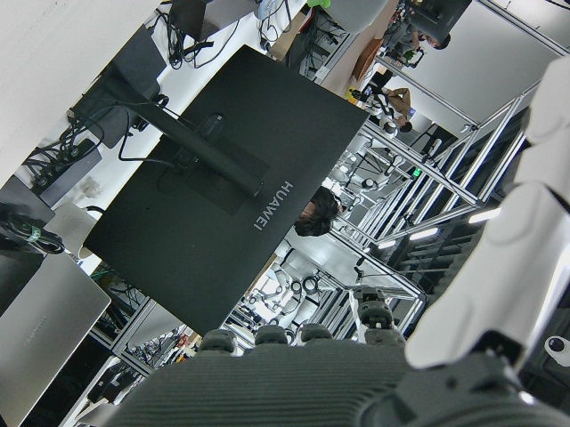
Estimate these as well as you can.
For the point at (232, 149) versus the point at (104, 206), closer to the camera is the point at (232, 149).
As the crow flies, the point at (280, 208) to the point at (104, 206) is 0.475 metres.
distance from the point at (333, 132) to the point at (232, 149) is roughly 0.199 metres
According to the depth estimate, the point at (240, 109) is 0.833 metres from the camera.
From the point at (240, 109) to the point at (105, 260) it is 0.392 metres.
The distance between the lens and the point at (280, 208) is 0.772 metres.
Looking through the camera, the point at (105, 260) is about 0.775 metres away.
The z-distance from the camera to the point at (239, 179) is 0.716 metres.
